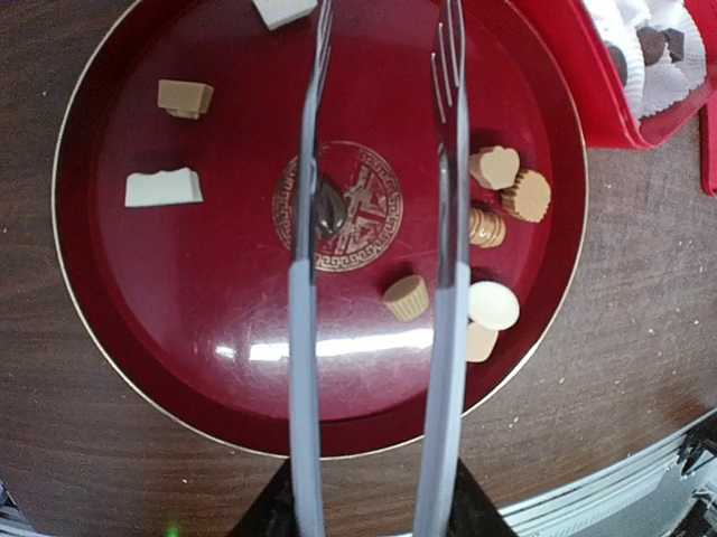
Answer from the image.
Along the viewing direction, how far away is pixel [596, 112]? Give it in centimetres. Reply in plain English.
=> The depth of pixel [596, 112] is 18.0 centimetres.
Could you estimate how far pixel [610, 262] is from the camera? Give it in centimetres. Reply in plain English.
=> The z-distance from the camera to pixel [610, 262] is 25.8 centimetres.
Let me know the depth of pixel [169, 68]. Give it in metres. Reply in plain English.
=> Seen from the camera, pixel [169, 68] lies at a depth of 0.156 metres.
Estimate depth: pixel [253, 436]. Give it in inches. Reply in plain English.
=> In this image, the depth of pixel [253, 436] is roughly 8.2 inches.
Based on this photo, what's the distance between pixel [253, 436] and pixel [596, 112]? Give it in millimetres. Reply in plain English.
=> Measured in 3D, the distance from pixel [253, 436] to pixel [596, 112] is 283 millimetres.
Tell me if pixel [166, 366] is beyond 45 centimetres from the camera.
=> no
